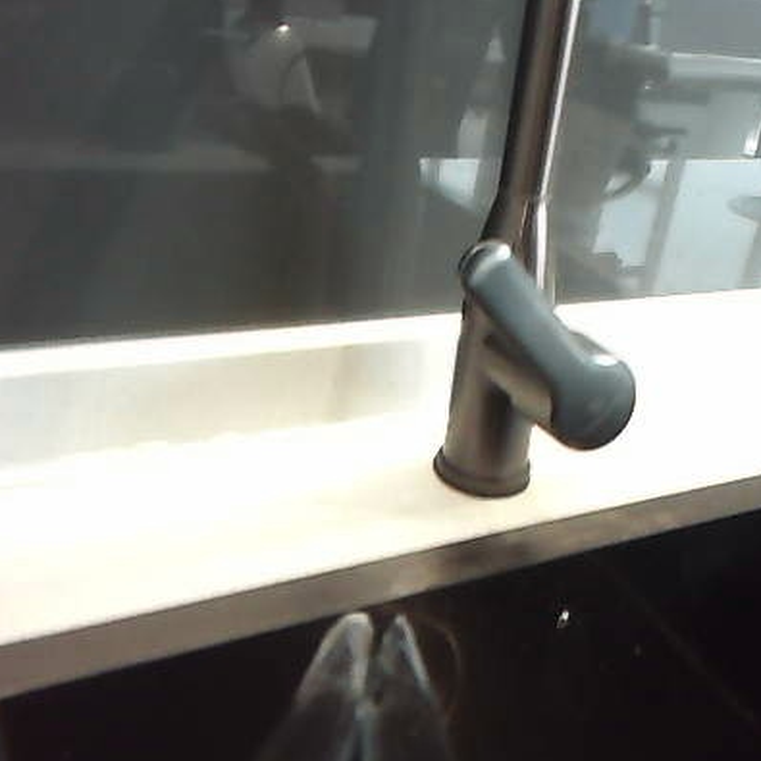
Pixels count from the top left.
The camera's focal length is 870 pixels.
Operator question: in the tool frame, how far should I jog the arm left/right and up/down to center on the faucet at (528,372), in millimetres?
right: 34 mm / down: 114 mm

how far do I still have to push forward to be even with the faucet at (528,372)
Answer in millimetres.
229 mm

